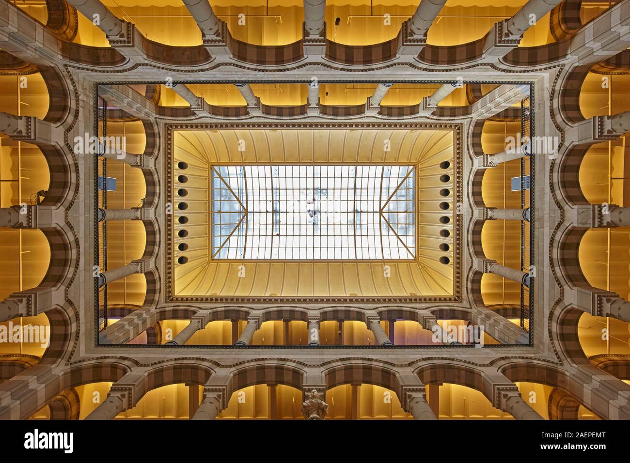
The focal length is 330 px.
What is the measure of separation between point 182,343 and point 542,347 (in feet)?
56.4

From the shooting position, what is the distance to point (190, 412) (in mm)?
17531

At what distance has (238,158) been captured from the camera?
25203mm

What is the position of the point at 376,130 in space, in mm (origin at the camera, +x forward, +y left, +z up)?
(22234, -4178, 6832)

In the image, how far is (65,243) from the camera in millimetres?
14117

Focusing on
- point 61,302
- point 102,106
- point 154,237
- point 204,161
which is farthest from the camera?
point 204,161

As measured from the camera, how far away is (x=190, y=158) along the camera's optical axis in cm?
2386

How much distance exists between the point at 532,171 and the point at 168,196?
2091 centimetres

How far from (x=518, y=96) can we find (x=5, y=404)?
2461 centimetres

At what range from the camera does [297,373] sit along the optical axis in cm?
1454

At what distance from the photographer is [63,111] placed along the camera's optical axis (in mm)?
13867

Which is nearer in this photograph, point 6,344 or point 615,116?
point 615,116

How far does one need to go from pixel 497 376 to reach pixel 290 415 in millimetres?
10594

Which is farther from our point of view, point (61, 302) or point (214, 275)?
point (214, 275)

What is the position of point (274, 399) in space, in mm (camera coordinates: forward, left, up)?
(16281, 2003, -8314)

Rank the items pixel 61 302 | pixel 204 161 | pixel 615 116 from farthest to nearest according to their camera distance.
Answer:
pixel 204 161
pixel 61 302
pixel 615 116

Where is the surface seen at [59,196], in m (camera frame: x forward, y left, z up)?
(13.91, 10.82, 1.47)

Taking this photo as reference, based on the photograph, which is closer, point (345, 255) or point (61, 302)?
point (61, 302)

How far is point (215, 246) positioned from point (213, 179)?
206 inches

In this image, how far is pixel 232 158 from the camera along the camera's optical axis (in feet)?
82.6

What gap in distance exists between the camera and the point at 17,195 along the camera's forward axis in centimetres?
1592

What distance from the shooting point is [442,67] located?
46.9ft

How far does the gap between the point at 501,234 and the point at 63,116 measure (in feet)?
82.3
